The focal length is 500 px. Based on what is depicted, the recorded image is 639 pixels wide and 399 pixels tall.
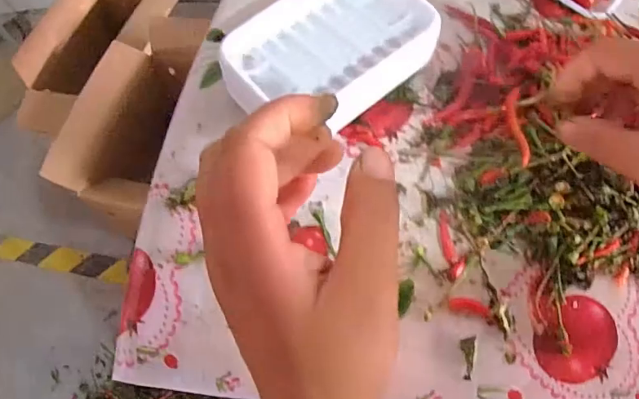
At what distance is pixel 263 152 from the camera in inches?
6.79

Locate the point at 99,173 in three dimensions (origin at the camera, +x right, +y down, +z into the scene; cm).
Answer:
(-34.0, -4.7, 71.3)

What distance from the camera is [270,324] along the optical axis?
164 millimetres

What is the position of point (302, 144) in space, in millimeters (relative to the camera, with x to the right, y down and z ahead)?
(-7, -22, 203)

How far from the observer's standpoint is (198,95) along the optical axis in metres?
0.35

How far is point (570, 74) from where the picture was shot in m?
0.23

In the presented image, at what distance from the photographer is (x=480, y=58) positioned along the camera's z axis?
338 mm

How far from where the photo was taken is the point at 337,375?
164mm

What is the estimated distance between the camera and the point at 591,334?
27.1 centimetres

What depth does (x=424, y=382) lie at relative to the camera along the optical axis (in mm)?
266

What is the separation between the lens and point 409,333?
0.917 feet
